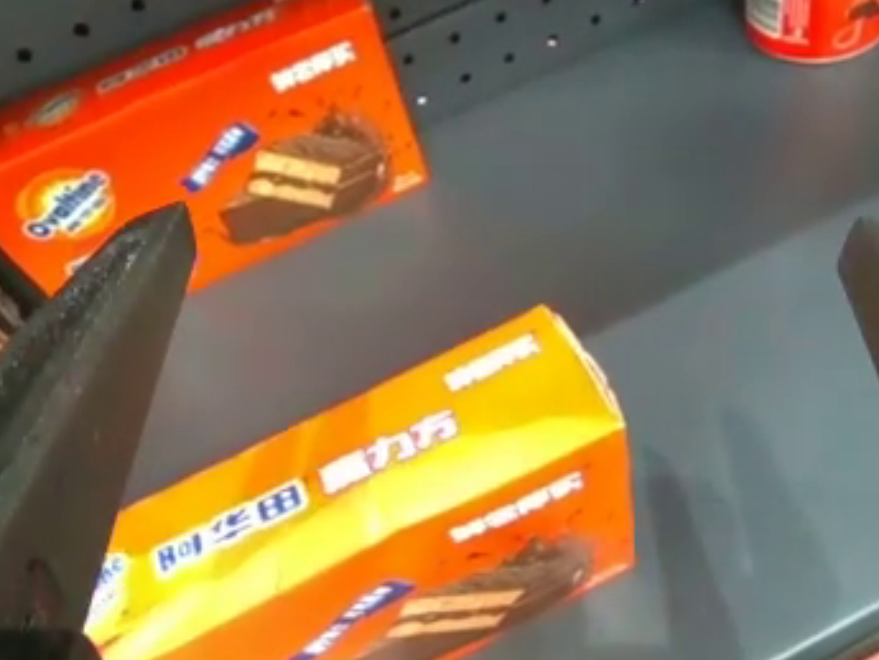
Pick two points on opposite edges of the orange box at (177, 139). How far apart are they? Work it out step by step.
True size ≈ 10.5 cm
Edge pixels: (140, 52), (233, 270)
Size in the image = √((233 - 140)² + (270 - 52)²) = 237 px
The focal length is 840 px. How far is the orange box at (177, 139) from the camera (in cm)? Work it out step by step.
Distance = focal length × true size / size in the image = 840 × 10.5 / 237 = 37.2 cm
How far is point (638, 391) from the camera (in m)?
0.31
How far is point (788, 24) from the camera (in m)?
0.39
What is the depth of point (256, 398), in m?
0.34
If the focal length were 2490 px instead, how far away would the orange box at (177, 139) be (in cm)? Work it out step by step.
Distance = focal length × true size / size in the image = 2490 × 10.5 / 237 = 110.3 cm
